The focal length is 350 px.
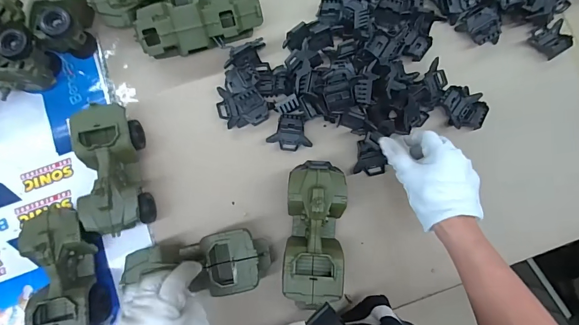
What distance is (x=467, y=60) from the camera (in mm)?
572

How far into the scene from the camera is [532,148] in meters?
0.545

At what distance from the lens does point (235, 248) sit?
0.453 metres

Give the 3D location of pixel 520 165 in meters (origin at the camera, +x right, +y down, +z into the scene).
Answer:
(0.359, 0.005, 0.543)

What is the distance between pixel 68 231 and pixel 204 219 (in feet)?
0.578

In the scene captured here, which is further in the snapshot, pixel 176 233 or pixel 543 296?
pixel 543 296

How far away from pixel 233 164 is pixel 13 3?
40.4 cm

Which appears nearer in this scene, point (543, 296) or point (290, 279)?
point (290, 279)

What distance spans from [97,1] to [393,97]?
1.533 ft

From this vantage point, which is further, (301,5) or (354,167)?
(301,5)

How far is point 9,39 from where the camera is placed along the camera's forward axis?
0.491 meters

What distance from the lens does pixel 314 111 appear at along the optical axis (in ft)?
1.675

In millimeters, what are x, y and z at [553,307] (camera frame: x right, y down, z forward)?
(744, 411, 986)

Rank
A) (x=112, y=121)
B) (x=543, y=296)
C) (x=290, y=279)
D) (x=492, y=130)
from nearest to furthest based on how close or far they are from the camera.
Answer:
(x=290, y=279) → (x=112, y=121) → (x=492, y=130) → (x=543, y=296)

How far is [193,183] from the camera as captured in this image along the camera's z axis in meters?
0.534

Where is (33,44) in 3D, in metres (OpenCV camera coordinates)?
(-0.374, -0.173, 0.512)

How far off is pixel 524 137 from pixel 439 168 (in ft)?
0.783

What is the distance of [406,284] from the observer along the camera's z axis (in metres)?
0.507

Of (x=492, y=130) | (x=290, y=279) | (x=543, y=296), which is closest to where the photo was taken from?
(x=290, y=279)

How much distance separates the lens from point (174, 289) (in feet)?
1.151

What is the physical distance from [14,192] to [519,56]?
0.816m

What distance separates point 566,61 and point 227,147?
55.1 centimetres

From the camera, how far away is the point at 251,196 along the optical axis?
1.747 ft
